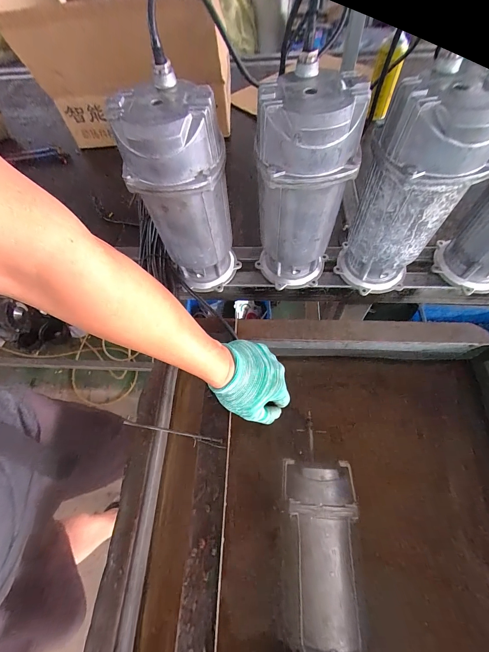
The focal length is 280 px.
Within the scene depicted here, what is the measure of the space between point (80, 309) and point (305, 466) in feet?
1.416

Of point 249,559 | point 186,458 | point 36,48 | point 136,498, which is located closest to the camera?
point 136,498

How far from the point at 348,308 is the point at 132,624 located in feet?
1.990

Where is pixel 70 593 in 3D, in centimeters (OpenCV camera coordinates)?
(-36.6, 56.2, 59.0)

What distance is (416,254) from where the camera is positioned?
44.3 cm

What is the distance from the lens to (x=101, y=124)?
769 millimetres

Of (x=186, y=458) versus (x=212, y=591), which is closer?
(x=212, y=591)

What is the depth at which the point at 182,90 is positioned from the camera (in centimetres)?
31.8

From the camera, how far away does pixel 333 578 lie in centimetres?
40.2

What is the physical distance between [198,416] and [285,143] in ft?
1.535

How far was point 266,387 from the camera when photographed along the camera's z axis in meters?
0.378

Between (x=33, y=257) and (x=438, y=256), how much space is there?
644 millimetres

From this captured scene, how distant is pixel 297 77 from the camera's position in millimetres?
316

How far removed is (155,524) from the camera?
1.602 ft

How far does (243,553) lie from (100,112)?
3.434 feet

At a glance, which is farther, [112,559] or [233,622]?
[233,622]

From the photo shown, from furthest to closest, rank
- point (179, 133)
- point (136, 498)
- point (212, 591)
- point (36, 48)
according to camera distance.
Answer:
point (36, 48)
point (136, 498)
point (212, 591)
point (179, 133)

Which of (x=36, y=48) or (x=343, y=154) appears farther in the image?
(x=36, y=48)

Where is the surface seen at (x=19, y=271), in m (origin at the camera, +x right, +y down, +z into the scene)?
(-0.153, -0.037, 0.192)

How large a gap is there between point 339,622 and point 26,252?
1.852ft

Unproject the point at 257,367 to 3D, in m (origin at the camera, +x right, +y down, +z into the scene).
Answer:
(0.019, 0.058, 0.391)

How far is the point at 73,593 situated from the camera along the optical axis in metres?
0.591

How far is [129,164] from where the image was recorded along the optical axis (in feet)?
1.114
